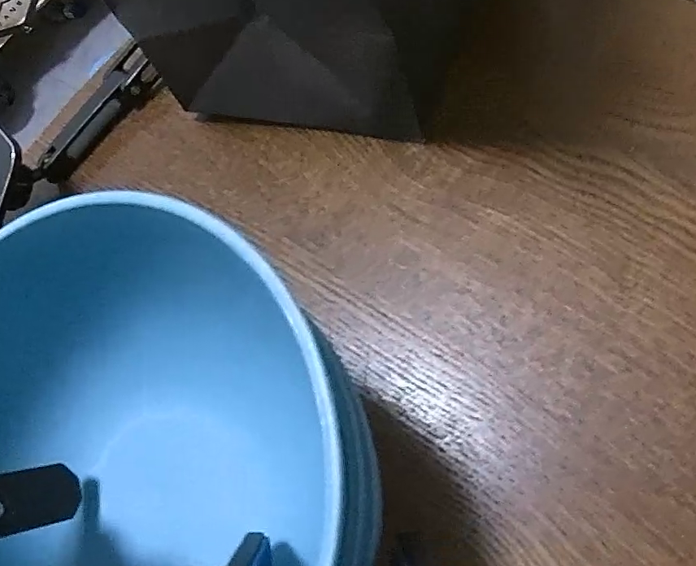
As for the spot at 474,202 and the spot at 11,106, the farther away is the spot at 11,106.
Measured from the camera, the farther of the spot at 307,524 and the spot at 549,15 is the spot at 549,15.
For the spot at 582,330 versus the spot at 267,407, closer to the camera is the spot at 267,407.
Measured from the camera, the spot at 456,260 is 23.8 centimeters away.
A straight line from the spot at 307,524 to the spot at 549,15 would be 26.8 centimeters long.
